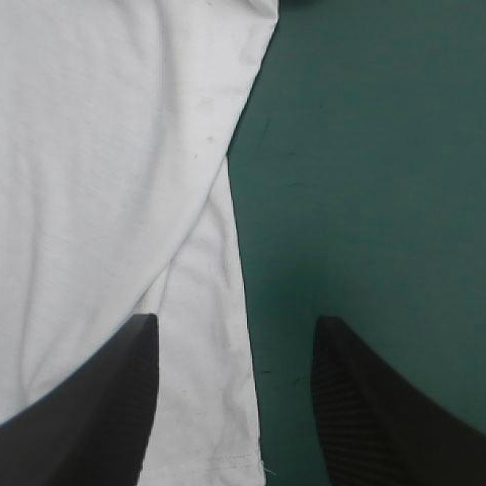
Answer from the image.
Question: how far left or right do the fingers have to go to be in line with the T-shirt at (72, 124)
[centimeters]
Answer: 11.2 cm left

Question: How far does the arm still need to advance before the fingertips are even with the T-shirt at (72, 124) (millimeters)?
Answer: 250 mm

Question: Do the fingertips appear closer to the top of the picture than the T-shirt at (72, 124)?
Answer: no

